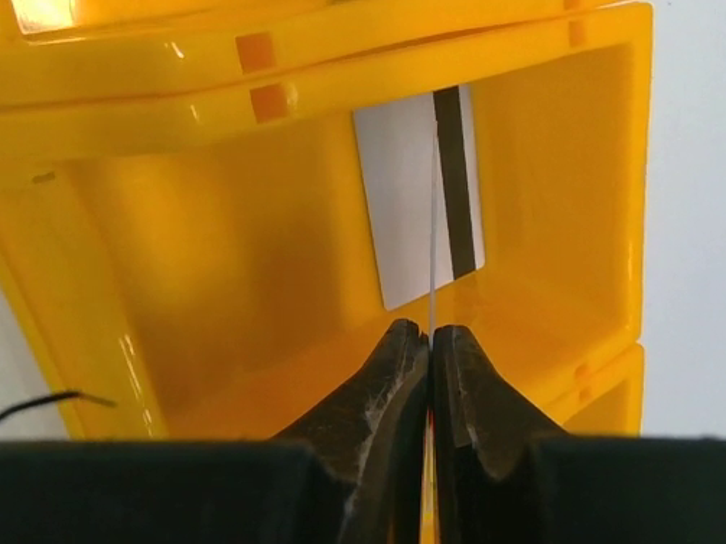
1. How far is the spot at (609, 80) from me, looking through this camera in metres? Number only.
0.182
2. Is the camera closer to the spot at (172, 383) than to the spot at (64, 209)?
no
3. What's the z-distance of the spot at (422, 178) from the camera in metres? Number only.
0.244
